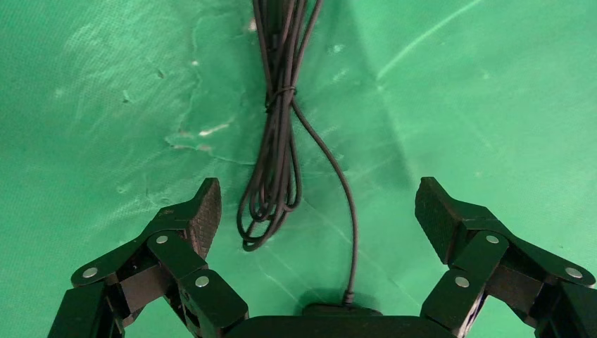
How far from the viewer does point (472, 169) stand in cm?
14.1

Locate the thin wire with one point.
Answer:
[279, 162]

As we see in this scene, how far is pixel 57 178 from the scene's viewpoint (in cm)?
12.1

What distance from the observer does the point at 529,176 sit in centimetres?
14.1
